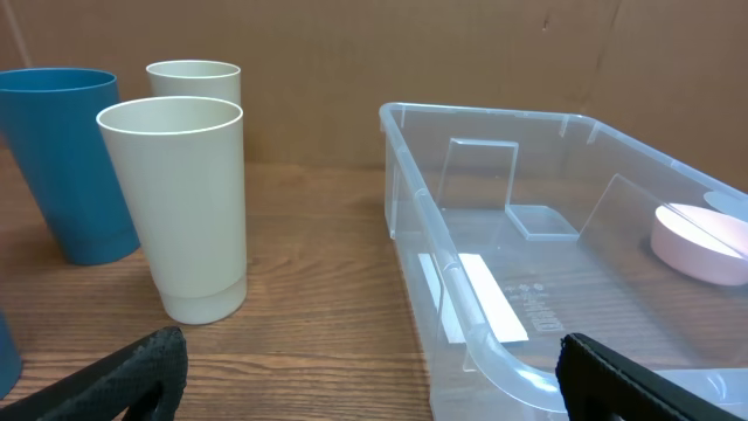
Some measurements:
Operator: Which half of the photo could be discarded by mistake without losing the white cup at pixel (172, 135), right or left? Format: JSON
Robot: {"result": "right"}
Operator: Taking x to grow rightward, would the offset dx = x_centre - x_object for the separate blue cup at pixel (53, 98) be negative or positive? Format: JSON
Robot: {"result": "positive"}
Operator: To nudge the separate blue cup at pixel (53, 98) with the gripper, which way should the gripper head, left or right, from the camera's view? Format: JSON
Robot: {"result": "left"}
